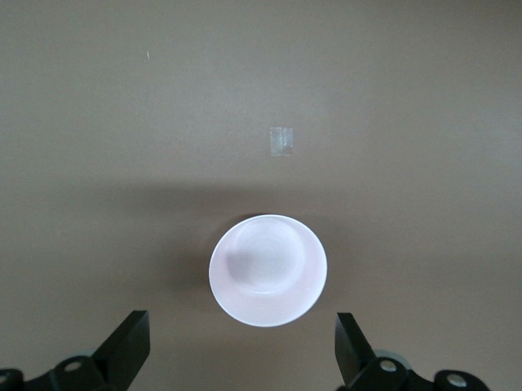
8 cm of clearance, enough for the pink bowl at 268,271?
No.

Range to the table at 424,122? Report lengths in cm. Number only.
35.8

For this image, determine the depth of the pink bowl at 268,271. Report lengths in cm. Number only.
36.6

